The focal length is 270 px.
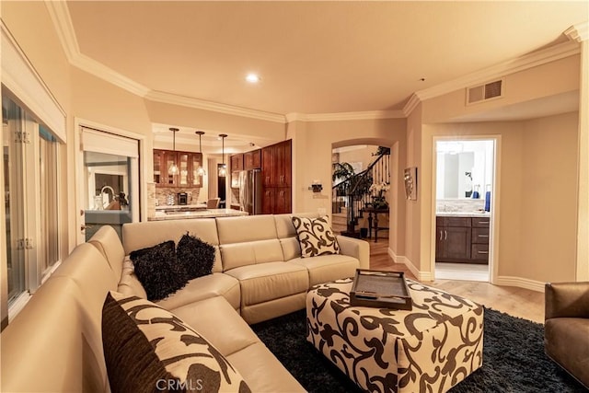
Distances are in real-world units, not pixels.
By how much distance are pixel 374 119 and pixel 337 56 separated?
2.22 meters

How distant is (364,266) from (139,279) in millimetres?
2317

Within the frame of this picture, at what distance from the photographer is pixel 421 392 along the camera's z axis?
148 cm

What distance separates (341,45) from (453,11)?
0.92 meters

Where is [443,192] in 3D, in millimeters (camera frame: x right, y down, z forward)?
(3219, -80, 5754)

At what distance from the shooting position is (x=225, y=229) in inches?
117

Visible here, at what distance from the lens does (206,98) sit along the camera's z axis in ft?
13.5

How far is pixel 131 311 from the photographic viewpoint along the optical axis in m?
0.88

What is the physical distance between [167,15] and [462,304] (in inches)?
121

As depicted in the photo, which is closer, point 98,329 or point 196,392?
point 196,392

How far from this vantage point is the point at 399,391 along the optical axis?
1414 mm

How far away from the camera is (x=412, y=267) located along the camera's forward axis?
4219 millimetres

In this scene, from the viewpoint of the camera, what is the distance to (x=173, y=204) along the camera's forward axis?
7.70 meters

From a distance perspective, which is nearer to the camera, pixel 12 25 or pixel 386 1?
pixel 12 25

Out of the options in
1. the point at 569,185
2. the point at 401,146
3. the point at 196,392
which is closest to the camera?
the point at 196,392

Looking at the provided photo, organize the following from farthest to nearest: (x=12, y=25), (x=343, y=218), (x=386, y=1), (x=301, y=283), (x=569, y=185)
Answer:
(x=343, y=218) → (x=569, y=185) → (x=301, y=283) → (x=386, y=1) → (x=12, y=25)

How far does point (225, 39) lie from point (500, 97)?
3.04 metres

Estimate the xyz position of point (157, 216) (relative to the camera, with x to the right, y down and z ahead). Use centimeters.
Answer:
(-215, 32, 418)

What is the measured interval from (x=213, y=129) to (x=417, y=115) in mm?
3213

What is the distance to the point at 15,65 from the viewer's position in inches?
52.8

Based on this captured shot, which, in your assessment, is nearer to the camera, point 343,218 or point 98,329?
point 98,329

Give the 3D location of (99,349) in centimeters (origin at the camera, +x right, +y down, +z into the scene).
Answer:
(-78, 61, 106)

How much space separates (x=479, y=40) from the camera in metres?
2.46
